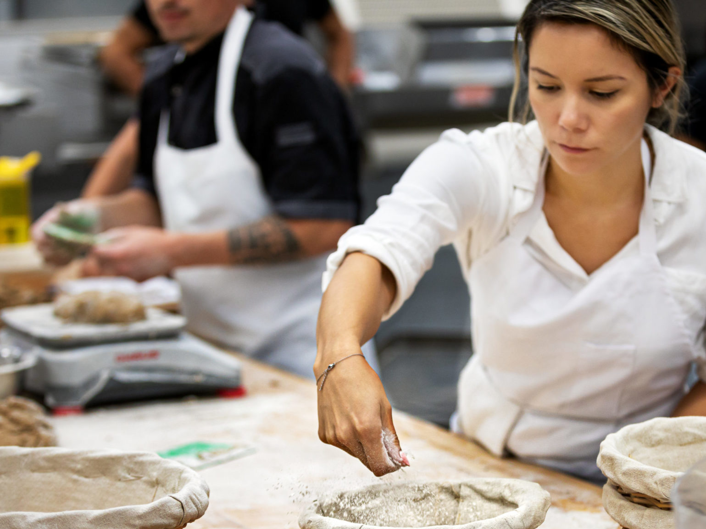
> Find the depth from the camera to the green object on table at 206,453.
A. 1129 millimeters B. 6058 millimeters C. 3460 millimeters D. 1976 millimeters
D. 1976 millimeters
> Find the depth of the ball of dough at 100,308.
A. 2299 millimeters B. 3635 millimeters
A. 2299 millimeters
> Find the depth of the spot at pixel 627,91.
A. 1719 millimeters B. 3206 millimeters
A. 1719 millimeters
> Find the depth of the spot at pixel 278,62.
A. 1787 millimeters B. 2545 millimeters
B. 2545 millimeters
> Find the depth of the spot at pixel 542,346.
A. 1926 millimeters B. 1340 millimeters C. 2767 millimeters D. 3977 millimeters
A. 1926 millimeters
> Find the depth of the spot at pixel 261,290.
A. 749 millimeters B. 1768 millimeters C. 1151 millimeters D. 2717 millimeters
D. 2717 millimeters
